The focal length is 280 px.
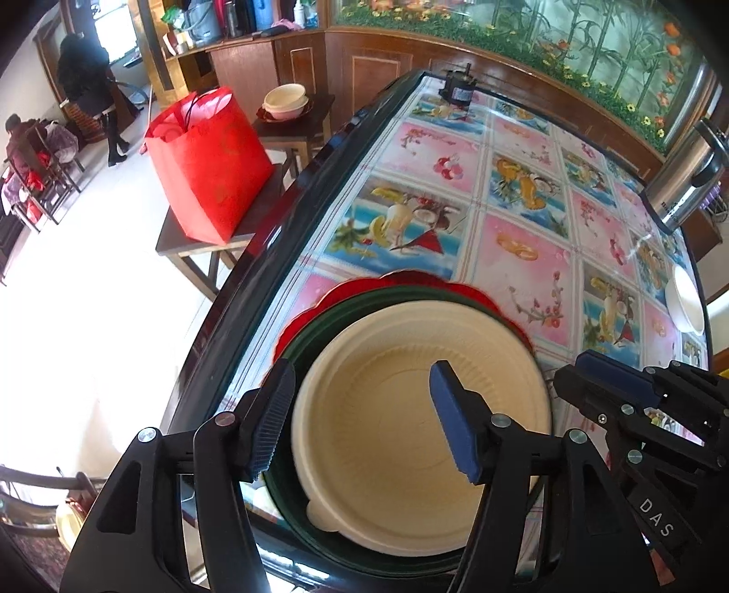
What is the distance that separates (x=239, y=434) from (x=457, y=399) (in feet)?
0.232

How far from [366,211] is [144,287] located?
1.269 metres

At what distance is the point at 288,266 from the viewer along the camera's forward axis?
0.256m

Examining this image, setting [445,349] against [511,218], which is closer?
[445,349]

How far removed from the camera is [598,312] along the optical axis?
0.242 m

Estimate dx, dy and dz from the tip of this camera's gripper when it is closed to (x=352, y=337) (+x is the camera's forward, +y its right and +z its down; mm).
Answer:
(21, -5, -14)

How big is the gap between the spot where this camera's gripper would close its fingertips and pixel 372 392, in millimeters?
39

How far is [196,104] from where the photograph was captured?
0.429 m

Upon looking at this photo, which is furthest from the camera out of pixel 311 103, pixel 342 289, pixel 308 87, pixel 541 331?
pixel 308 87

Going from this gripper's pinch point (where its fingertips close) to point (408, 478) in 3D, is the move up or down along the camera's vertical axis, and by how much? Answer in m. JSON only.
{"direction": "down", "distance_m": 0.073}

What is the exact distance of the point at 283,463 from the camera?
0.123m

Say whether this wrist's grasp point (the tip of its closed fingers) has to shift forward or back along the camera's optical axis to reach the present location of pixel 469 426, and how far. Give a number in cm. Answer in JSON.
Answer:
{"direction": "back", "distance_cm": 5.7}

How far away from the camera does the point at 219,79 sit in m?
1.009

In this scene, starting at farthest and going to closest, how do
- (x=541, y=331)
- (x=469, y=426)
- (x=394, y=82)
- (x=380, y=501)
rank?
(x=394, y=82) → (x=541, y=331) → (x=380, y=501) → (x=469, y=426)

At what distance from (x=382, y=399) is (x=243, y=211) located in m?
0.569

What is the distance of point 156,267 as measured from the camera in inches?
42.39

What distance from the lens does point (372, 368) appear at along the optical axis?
163 mm

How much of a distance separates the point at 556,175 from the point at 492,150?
0.388 feet

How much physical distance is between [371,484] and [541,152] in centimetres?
52.5

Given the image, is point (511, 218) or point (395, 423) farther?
point (511, 218)

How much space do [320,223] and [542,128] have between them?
50.9cm

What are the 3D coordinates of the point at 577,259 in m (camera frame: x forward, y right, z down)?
(0.270, 0.268, -0.049)

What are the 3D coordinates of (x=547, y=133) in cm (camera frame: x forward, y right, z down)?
(39.9, 37.3, -33.0)

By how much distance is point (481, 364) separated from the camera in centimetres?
16.1

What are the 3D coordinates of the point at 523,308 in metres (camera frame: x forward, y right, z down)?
(0.243, 0.159, 0.009)

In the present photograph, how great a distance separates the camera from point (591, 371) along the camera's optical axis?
0.355 feet

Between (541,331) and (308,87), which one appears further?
(308,87)
